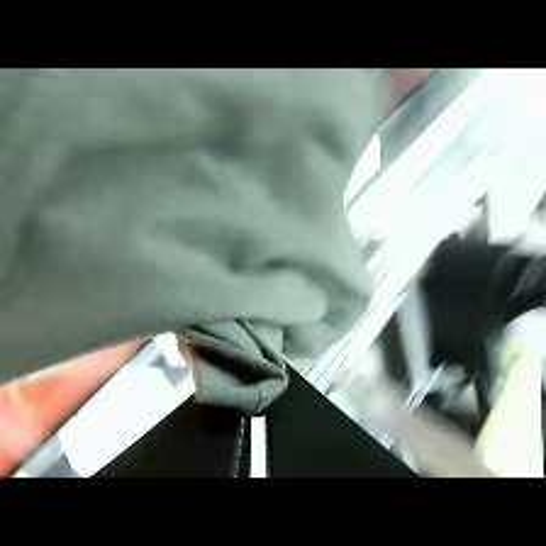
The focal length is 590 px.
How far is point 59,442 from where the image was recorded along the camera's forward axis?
1.114 feet

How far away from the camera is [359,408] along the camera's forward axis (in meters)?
0.459

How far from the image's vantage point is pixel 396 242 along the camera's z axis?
21.41 inches

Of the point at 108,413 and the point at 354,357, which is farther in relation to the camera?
the point at 354,357

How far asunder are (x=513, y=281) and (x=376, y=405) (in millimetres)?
227

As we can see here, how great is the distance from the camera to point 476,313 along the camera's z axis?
0.579 metres

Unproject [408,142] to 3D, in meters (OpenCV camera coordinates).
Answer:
(0.139, -0.127, 0.531)

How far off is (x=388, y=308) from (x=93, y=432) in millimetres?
295

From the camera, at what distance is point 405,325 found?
1.872 feet

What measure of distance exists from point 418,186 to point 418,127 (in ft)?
0.178

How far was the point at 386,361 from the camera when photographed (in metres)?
0.567

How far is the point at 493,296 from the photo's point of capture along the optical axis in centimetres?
57.3

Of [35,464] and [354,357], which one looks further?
[354,357]

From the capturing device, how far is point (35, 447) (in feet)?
1.084

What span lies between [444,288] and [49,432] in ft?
1.370

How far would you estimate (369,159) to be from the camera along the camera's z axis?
0.490 metres

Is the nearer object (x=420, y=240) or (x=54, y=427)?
(x=54, y=427)

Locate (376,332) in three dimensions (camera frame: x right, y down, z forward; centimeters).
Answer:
(11.0, 4.5, 52.6)

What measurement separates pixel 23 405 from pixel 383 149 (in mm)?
351

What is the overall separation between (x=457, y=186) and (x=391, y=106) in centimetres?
16.2

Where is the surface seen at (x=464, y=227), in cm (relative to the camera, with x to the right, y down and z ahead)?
(23.2, -6.1, 64.9)
